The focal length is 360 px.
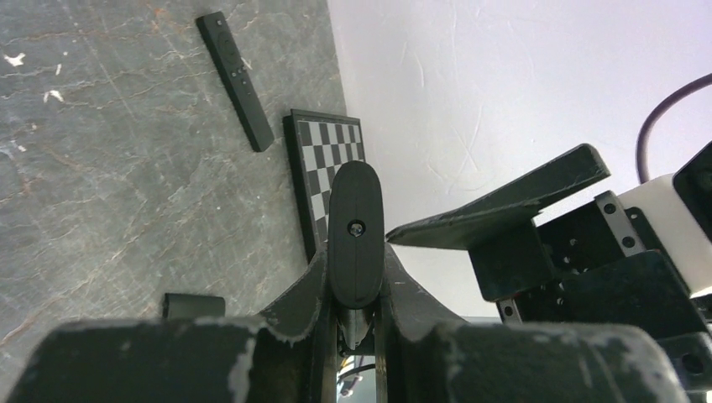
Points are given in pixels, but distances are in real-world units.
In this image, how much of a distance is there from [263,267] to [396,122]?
47.5 cm

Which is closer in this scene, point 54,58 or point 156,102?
point 54,58

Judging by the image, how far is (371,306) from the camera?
9.4 cm

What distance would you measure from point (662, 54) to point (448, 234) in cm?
69.7

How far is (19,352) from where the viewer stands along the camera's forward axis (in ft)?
0.647

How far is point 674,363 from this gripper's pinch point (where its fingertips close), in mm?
142

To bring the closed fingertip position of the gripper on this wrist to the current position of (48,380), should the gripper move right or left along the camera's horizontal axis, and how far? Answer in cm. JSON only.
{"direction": "left", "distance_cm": 2.5}

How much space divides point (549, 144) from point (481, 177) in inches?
5.66

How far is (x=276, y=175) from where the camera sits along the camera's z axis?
18.61 inches

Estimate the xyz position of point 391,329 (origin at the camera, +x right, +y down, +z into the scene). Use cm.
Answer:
(0.6, 2.4, 6.8)

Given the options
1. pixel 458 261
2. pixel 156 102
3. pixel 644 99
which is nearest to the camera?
pixel 156 102

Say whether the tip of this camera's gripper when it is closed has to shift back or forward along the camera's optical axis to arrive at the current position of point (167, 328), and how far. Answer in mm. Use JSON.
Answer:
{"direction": "back", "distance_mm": 115}

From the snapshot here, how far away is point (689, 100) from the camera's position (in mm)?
639

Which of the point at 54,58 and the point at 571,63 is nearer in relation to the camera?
the point at 54,58

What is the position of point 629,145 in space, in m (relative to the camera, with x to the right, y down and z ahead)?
(0.507, -0.108, 0.681)

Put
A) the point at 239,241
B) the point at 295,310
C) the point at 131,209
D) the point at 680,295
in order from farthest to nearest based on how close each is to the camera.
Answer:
1. the point at 239,241
2. the point at 131,209
3. the point at 680,295
4. the point at 295,310

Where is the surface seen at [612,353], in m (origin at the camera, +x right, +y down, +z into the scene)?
(0.023, 0.014, 0.032)

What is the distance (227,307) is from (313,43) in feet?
1.564

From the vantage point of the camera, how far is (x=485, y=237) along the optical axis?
0.756 feet

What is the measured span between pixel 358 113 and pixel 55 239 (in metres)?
0.642

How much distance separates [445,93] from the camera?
74.5 cm

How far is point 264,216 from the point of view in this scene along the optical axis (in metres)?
0.437

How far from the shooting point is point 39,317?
20.7cm

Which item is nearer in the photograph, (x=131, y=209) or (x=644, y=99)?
(x=131, y=209)

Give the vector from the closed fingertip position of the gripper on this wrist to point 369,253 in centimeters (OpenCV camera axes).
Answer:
(0.4, -0.6, -5.6)

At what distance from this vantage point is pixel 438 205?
0.802m

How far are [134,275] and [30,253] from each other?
0.225 feet
